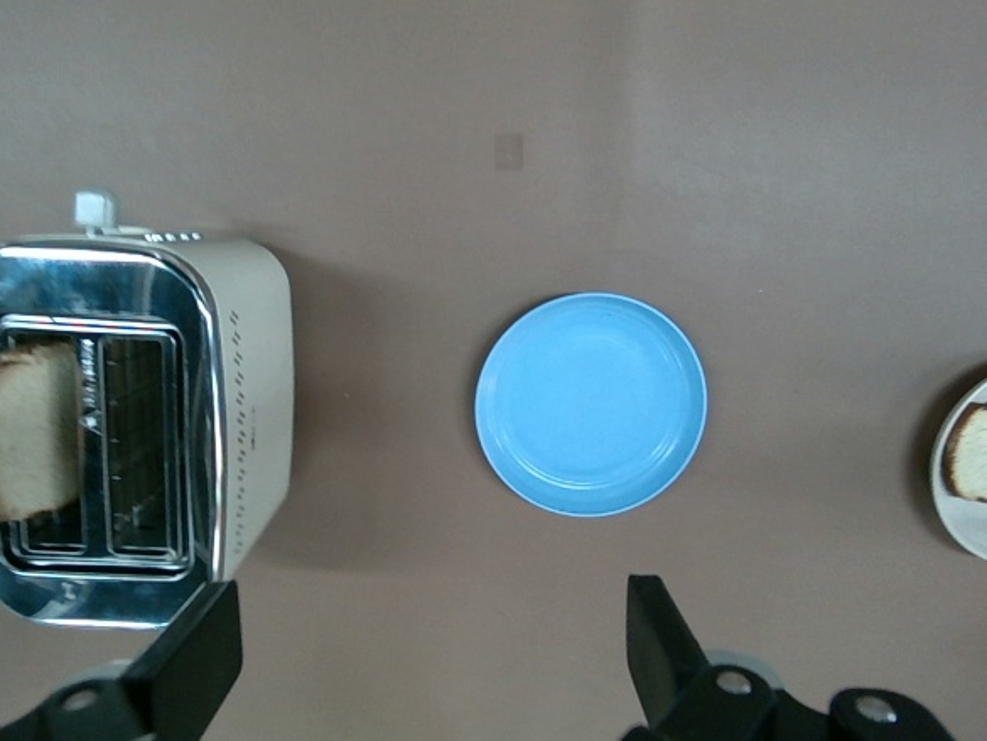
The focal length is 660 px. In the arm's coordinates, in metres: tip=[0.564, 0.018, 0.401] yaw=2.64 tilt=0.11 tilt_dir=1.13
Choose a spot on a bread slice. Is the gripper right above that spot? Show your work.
Bread slice: at (14, 402)
Where the gripper would land: (464, 322)
Gap right in the picture ≈ -0.248 m
Gap up in the picture ≈ -0.004 m
Picture right, in the arm's axes = (cos(yaw), sin(yaw)) = (cos(2.64), sin(2.64)) = (-0.877, 0.481)
Picture up, in the arm's axes = (-sin(yaw), cos(yaw)) = (-0.481, -0.877)
Move = gap right * picture right + gap up * picture up = -0.248 * (-0.877, 0.481) + (-0.004) * (-0.481, -0.877) = (0.219, -0.116) m
Goal = tip + move = (0.564, 0.018) + (0.219, -0.116) = (0.783, -0.098) m
Distance to move = sqrt(0.219^2 + (-0.116)^2) = 0.248 m
Lined up (within 0.02 m)? 0.248 >= 0.02, so no
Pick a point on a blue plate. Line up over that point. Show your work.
Blue plate: at (593, 385)
Where the gripper would land: (464, 322)
Gap right in the picture ≈ 0.110 m
Gap up in the picture ≈ -0.057 m
Picture right, in the arm's axes = (cos(yaw), sin(yaw)) = (cos(2.64), sin(2.64)) = (-0.877, 0.481)
Picture up, in the arm's axes = (-sin(yaw), cos(yaw)) = (-0.481, -0.877)
Move = gap right * picture right + gap up * picture up = 0.110 * (-0.877, 0.481) + (-0.057) * (-0.481, -0.877) = (-0.069, 0.103) m
Goal = tip + move = (0.564, 0.018) + (-0.069, 0.103) = (0.495, 0.121) m
Distance to move = sqrt((-0.069)^2 + 0.103^2) = 0.124 m
Lined up already (within 0.02 m)? 0.124 >= 0.02, so no
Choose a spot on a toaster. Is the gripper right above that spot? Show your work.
Toaster: at (176, 319)
Where the gripper would land: (464, 322)
Gap right in the picture ≈ -0.163 m
Gap up in the picture ≈ 0.036 m
Picture right, in the arm's axes = (cos(yaw), sin(yaw)) = (cos(2.64), sin(2.64)) = (-0.877, 0.481)
Picture up, in the arm's axes = (-sin(yaw), cos(yaw)) = (-0.481, -0.877)
Move = gap right * picture right + gap up * picture up = -0.163 * (-0.877, 0.481) + 0.036 * (-0.481, -0.877) = (0.126, -0.110) m
Goal = tip + move = (0.564, 0.018) + (0.126, -0.110) = (0.690, -0.092) m
Distance to move = sqrt(0.126^2 + (-0.110)^2) = 0.167 m
Lined up (within 0.02 m)? 0.167 >= 0.02, so no
